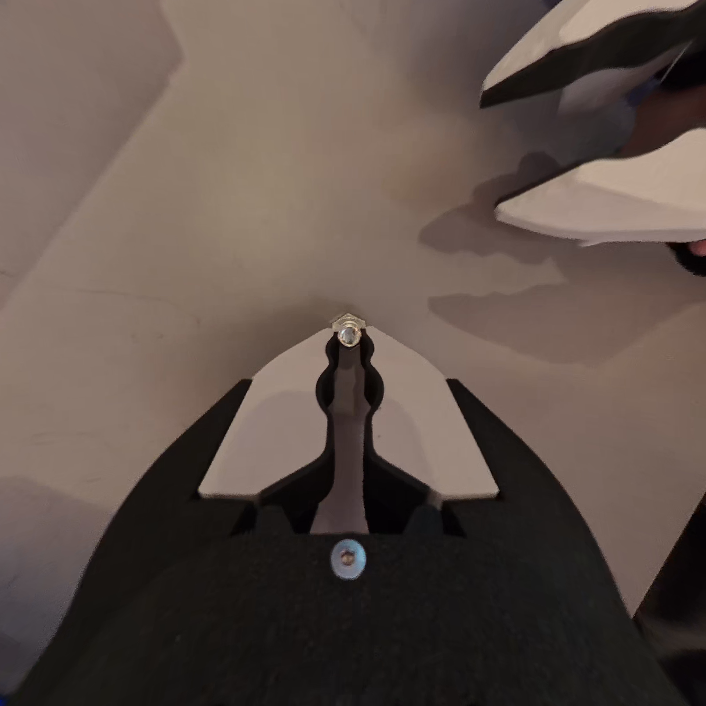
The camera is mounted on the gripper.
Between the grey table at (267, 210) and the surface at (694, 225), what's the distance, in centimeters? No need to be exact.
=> Roughly 15 cm
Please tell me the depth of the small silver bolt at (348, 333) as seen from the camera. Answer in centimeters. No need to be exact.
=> Roughly 13 cm
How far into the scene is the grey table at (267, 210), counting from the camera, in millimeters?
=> Roughly 142 mm
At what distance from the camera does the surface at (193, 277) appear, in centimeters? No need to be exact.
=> Roughly 14 cm
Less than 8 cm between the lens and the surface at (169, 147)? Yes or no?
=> No
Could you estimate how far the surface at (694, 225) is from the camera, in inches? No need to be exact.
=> Roughly 3 in
